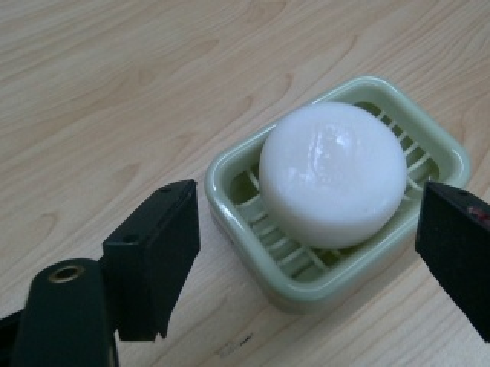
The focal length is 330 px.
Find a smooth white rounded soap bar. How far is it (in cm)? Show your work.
Position in the image: (333, 164)
Endpoints: (278, 122), (381, 225)
Span in the image = sqrt((381 - 278)**2 + (225 - 122)**2) = 146 px
Real span ~ 6.3 cm
Depth = focal length * real span / span in the image = 330 * 6.3 / 146 = 14.2 cm
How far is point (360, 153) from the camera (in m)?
0.142
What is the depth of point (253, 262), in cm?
14.4
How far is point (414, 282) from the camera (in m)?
0.172
